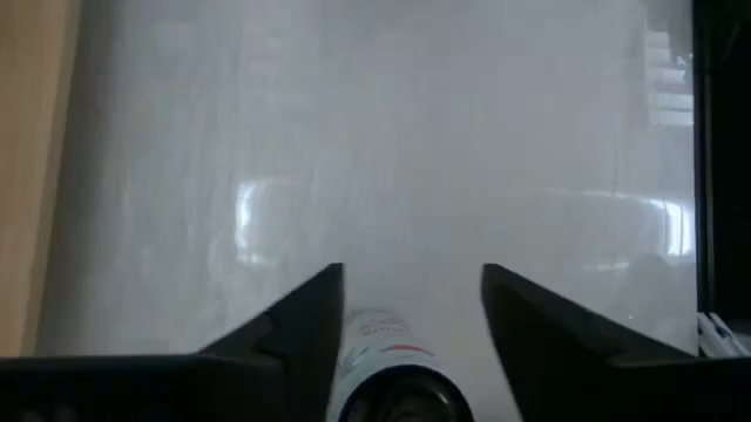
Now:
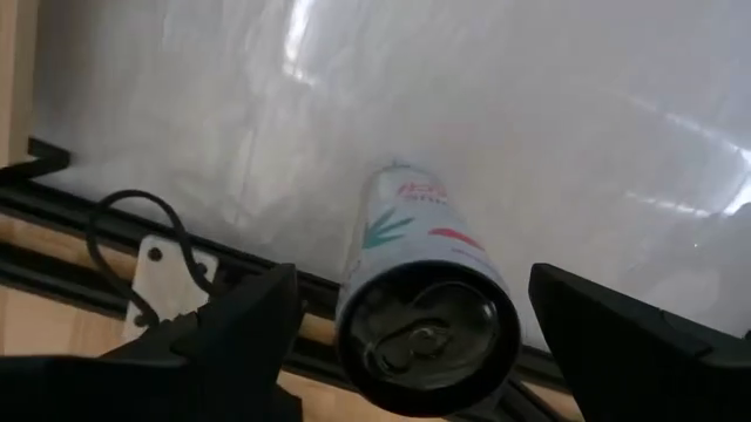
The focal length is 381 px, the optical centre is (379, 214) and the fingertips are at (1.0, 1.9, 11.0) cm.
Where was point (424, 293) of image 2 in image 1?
[391, 394]
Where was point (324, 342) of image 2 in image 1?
out of view
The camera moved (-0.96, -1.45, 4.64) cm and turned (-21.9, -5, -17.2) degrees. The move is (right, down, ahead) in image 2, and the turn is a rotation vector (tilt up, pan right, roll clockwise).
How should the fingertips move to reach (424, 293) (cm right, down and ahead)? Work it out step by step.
Same point in image 1: (391, 394)
Lens distortion: small
Without the rotation = (391, 394) rotated by (21.9, 5, 17.2) degrees = (393, 239)
Shift in y = 239 - 293 = -54 px
Pixels from centre = 239 - 214 = 25 px
Depth = (focal length * move down - pixels from centre * move ahead) / shift = (381 * (-1.45) - 25 * 4.64) / (-54) = (-552.45 - 116) / (-54) = -668.45 / (-54) = 12.4 cm
Right of the camera = (x - centre x) * depth / focal length = (424 - 379) * 12.4 / 381 = 1.5 cm
Down from the camera = (y - centre y) * depth / focal length = (293 - 214) * 12.4 / 381 = 2.6 cm
From the fingertips = (right, down, depth) - fingertips = (1.5, 2.6, 12.4) - (1.0, 1.9, 11.0) = (0.5, 0.7, 1.4) cm
Is that point where the fingertips would close? maybe
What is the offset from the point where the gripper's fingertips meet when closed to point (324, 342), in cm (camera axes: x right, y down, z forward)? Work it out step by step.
Same point in image 1: out of view, so can't triangulate
Depth ~ 27.2 cm
Right of the camera = (x - centre x) * depth / focal length = (324 - 379) * 27.2 / 381 = -3.9 cm
Down from the camera = (y - centre y) * depth / focal length = (342 - 214) * 27.2 / 381 = 9.1 cm
From the fingertips = (right, down, depth) - fingertips = (-3.9, 9.1, 27.2) - (1.0, 1.9, 11.0) = (-4.9, 7.2, 16.2) cm
Is that point where the fingertips would close? no
